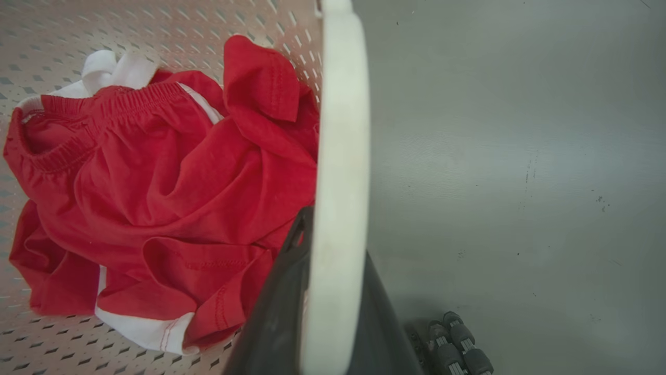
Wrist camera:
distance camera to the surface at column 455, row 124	12.3 inches
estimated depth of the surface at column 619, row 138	10.8 inches
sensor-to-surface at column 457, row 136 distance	12.3 inches
